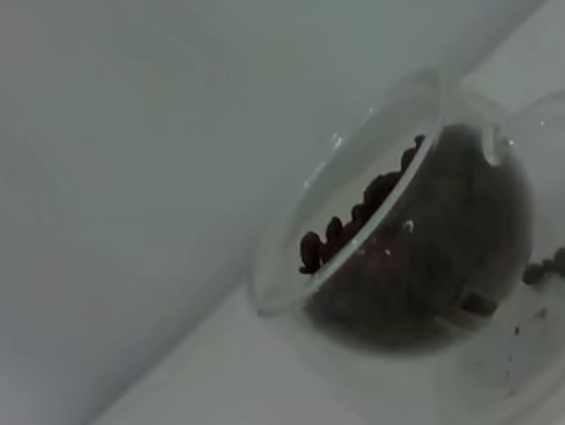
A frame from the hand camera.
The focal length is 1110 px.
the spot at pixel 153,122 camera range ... 58.8 centimeters
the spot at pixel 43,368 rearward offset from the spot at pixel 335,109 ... 12.6 centimeters
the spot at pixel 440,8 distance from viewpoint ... 53.1 centimeters
